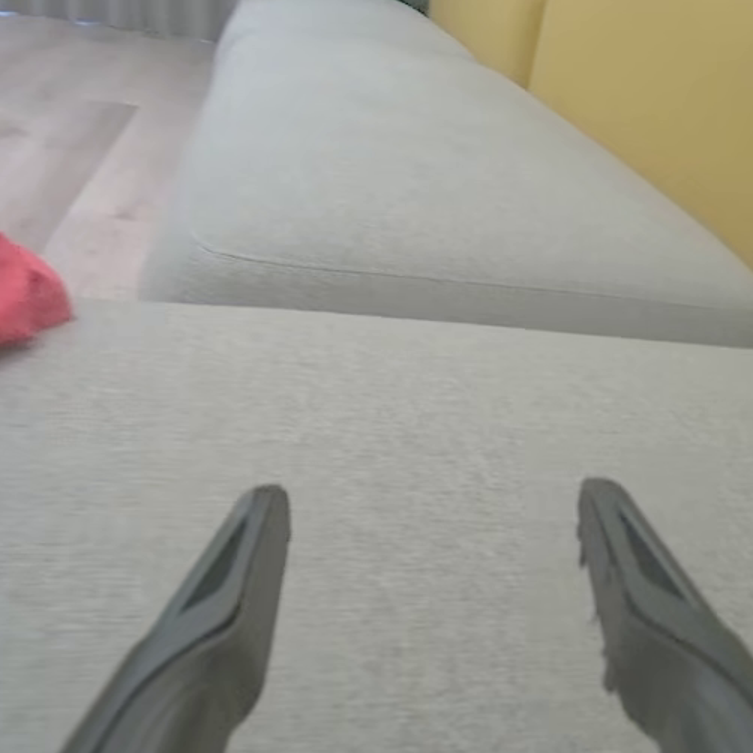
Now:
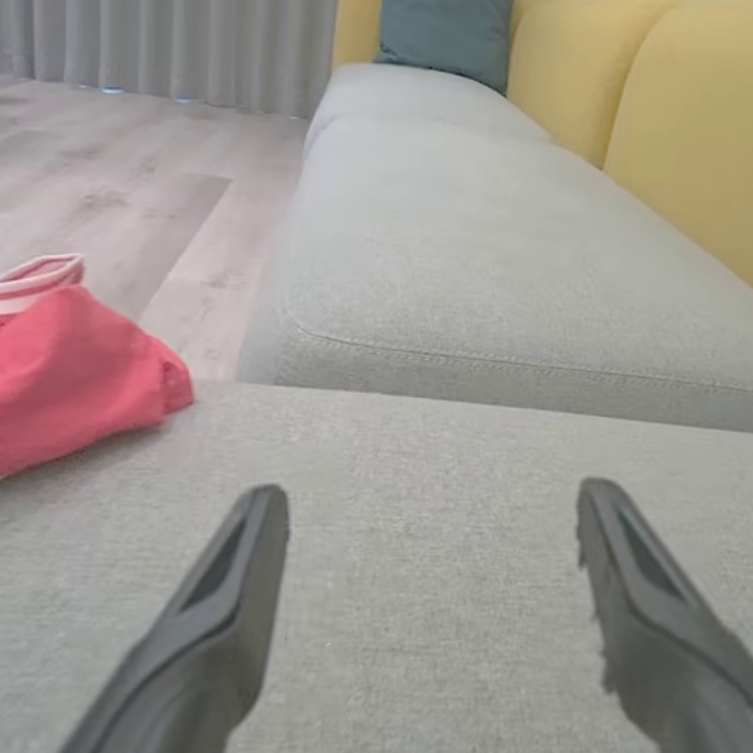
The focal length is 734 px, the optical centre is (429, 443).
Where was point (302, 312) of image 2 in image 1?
[203, 230]
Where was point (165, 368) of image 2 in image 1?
[34, 279]
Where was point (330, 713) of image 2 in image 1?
hidden
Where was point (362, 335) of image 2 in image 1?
[268, 252]
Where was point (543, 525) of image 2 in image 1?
[452, 431]
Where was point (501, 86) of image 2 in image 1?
[421, 3]
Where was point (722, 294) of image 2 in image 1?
[644, 209]
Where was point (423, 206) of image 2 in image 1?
[335, 120]
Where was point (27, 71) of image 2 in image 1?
out of view
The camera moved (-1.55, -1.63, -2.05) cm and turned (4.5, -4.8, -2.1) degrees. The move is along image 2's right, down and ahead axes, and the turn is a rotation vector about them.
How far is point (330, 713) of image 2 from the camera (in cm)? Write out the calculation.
In image 1: hidden, so can't triangulate
Depth by eye: about 22.3 cm
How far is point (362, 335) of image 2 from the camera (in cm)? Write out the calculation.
In image 1: (268, 252)
Lens distortion: small
Without the rotation = (268, 252) rotated by (-4.5, 4.8, 2.1) degrees = (339, 310)
Parallax in y = 310 - 335 = -25 px
Pixels from centre = 310 - 443 = -133 px
Depth = (focal length * move down - pixels from centre * move ahead) / parallax = (734 * (-1.63) - (-133) * (-2.05)) / (-25) = (-1196.42 - 272.65) / (-25) = -1469.07 / (-25) = 58.8 cm
